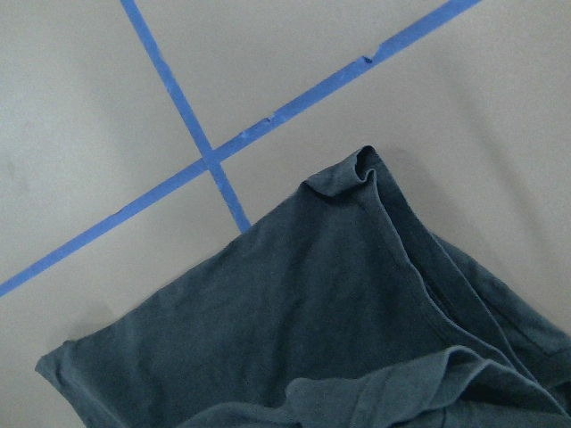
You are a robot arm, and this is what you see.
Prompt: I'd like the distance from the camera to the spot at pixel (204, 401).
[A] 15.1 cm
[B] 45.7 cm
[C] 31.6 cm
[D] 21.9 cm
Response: C

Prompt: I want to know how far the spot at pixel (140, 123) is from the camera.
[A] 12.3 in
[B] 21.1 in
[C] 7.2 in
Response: A

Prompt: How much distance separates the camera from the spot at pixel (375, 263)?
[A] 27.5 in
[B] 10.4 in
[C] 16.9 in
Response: B

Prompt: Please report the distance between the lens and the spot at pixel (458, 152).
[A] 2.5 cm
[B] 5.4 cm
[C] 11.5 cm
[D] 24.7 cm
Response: D

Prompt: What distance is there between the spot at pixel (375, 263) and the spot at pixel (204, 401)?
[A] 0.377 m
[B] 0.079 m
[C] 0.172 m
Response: C

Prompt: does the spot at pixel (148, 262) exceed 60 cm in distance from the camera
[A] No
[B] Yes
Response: A

